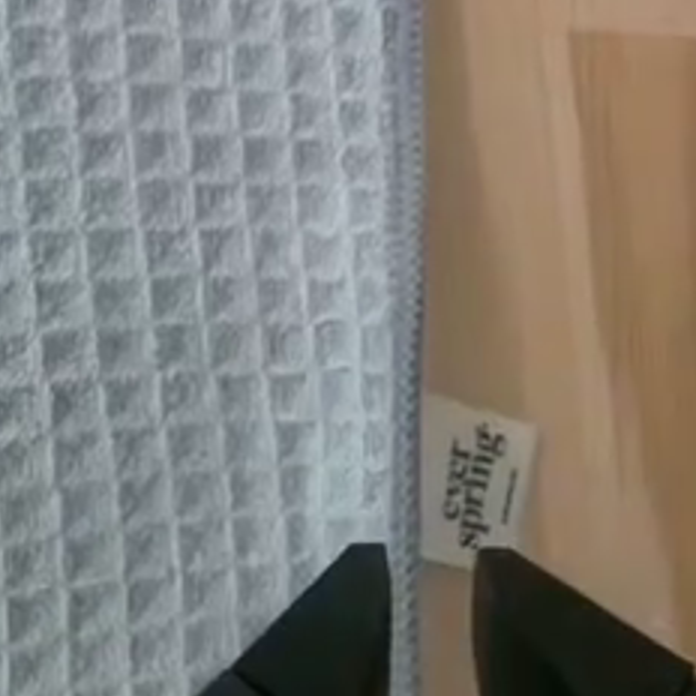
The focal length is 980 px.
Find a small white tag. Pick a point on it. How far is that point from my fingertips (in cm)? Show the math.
Where the fingertips would meet: at (436, 610), depth: about 11.0 cm
Small white tag: at (475, 463), depth: about 14.8 cm
Ahead = object depth - fingertip depth = 14.8 - 11.0 = 3.8 cm
Right of the fingertips: about 1.0 cm
Down from the fingertips: about -1.5 cm
Straight-line distance = sqrt(ahead^2 + right^2 + down^2) = sqrt(3.8^2 + 1.0^2 + (-1.5)^2) = 4.2 cm
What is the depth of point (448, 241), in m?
0.148
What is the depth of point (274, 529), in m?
0.137
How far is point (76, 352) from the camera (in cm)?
12.8
